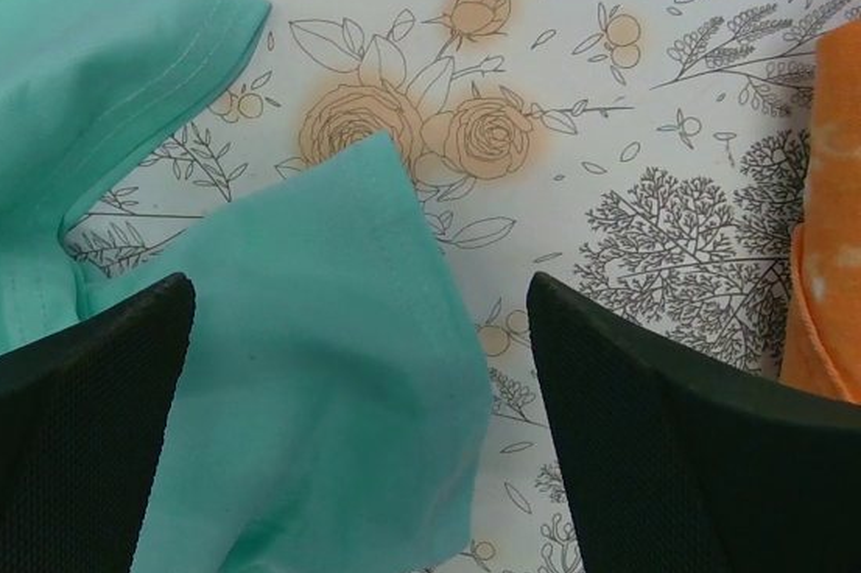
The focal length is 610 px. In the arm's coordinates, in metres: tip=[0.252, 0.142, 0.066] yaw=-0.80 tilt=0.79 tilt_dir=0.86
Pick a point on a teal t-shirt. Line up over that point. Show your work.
Teal t-shirt: pixel (329, 413)
Spot straight below the gripper: (369, 263)
Error right in the picture ≈ -0.012 m
Error up in the picture ≈ -0.047 m
Picture right, in the arm's axes = (cos(yaw), sin(yaw)) = (cos(-0.80), sin(-0.80)) = (0.697, -0.717)
Picture up, in the arm's axes = (-sin(yaw), cos(yaw)) = (0.717, 0.697)
Move = error right × picture right + error up × picture up = -0.012 × (0.697, -0.717) + (-0.047) × (0.717, 0.697) = (-0.042, -0.024) m
Target = tip + move = (0.252, 0.142) + (-0.042, -0.024) = (0.210, 0.118) m
Length of the move = √((-0.042)² + (-0.024)²) = 0.048 m
Lined up before the move (within 0.02 m)? 0.048 ≥ 0.02, so no
